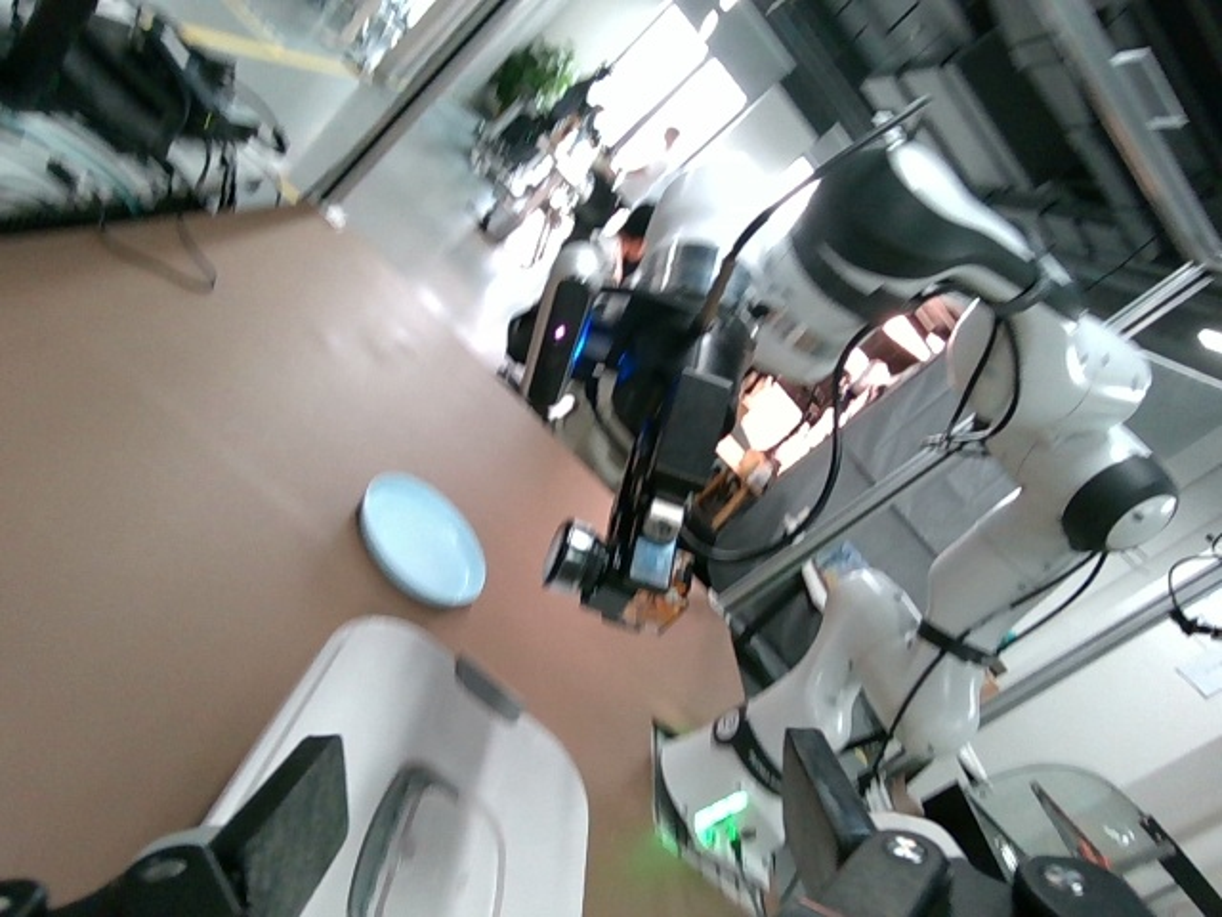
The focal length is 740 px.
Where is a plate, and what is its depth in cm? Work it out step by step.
Position in the image: (422, 543)
Edge pixels: (369, 489), (477, 597)
Size in pixels = √((477 - 369)² + (597 - 489)²) = 153 px
Real size ≈ 17.9 cm
Distance = focal length × real size / size in pixels = 740 × 17.9 / 153 = 86.6 cm
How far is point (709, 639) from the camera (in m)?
1.511
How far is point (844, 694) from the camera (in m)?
0.909
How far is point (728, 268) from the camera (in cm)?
47.9
